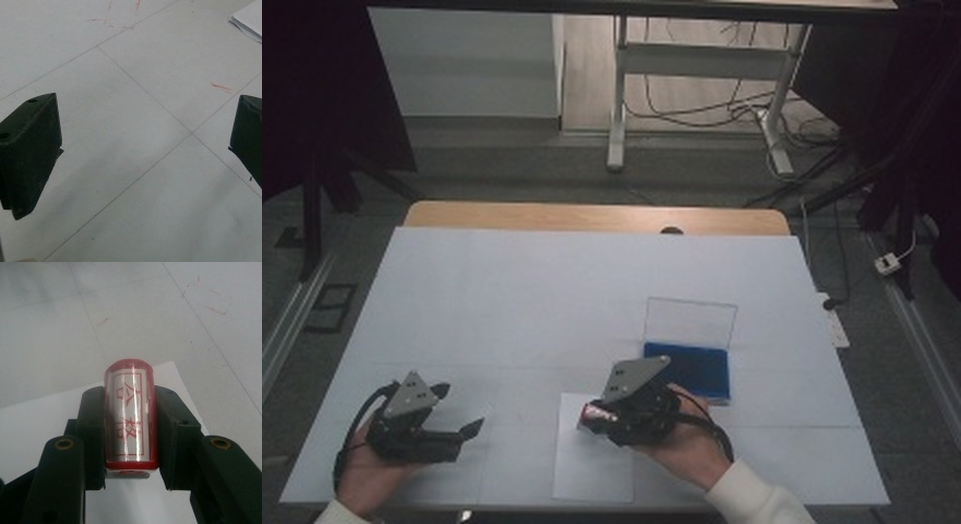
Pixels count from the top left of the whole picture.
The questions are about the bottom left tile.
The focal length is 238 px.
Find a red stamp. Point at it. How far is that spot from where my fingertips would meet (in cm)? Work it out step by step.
Where the fingertips would meet: at (125, 406), depth ≈ 11.2 cm
Red stamp: at (129, 414), depth ≈ 8.8 cm
Forward = object depth − fingertip depth = 8.8 − 11.2 = -2.4 cm
Right of the fingertips ≈ 0.0 cm
Down from the fingertips ≈ 0.1 cm
Straight-line distance = √(forward² + right² + down²) = √((-2.4)² + 0.0² + 0.1²) = 2.4 cm
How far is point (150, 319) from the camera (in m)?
0.208
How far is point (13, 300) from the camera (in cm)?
21.7
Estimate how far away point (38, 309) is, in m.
0.212
